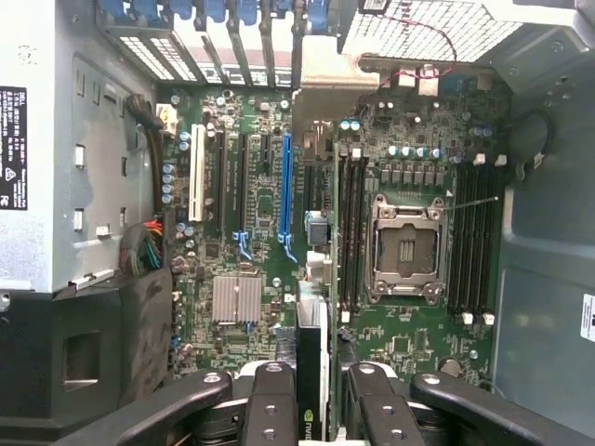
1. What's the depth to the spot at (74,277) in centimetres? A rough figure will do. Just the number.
22
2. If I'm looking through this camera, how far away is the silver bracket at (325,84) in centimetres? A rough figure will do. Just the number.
11
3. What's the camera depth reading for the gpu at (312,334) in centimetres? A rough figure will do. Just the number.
12
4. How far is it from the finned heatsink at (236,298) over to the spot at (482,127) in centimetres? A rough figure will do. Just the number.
28
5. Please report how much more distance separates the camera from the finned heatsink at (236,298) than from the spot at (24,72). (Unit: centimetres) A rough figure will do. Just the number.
15
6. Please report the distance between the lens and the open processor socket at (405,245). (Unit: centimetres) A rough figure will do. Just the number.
34
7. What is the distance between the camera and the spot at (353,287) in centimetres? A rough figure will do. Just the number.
34
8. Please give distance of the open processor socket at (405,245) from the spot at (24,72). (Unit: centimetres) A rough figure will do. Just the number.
31
